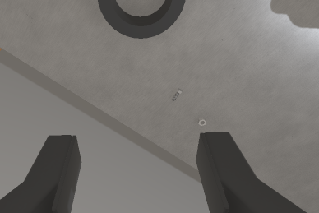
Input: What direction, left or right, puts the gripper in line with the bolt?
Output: right
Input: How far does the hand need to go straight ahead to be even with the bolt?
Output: 302 mm
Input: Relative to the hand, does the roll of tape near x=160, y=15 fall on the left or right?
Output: right
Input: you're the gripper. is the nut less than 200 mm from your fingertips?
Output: no
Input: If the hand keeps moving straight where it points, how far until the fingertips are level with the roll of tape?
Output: 278 mm
